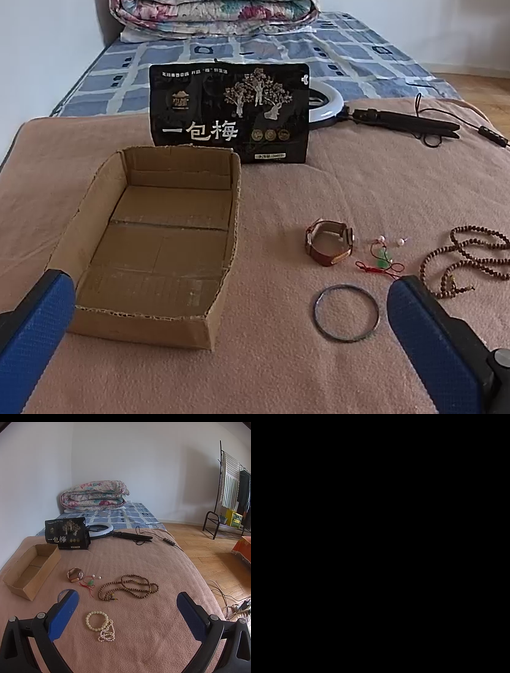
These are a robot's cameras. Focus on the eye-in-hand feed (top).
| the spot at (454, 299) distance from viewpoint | 37.5 cm |
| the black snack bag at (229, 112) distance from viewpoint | 54.0 cm |
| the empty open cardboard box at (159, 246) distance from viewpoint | 43.2 cm |
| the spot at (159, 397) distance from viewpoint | 29.8 cm |
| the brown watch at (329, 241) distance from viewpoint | 44.7 cm |
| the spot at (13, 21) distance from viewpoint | 55.5 cm |
